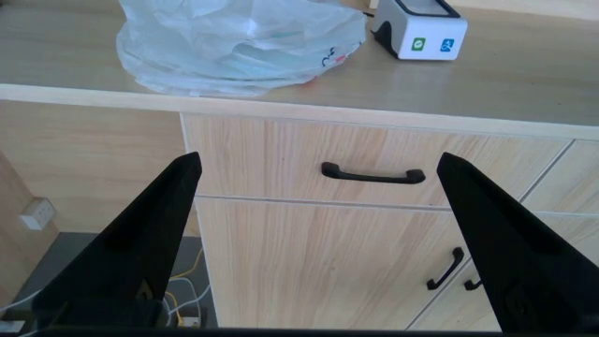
- Of the bag seen at [239, 42] and point [93, 84], which lies nearer to the camera?
- The bag seen at [239, 42]
- How much is the distance from the bag seen at [239, 42] to point [168, 144]? Round it.
- About 83 cm
- depth from camera for point [486, 276]
Round it.
- About 10 cm
- Point [392, 160] is how far from the camera? Round it.
- About 42 cm
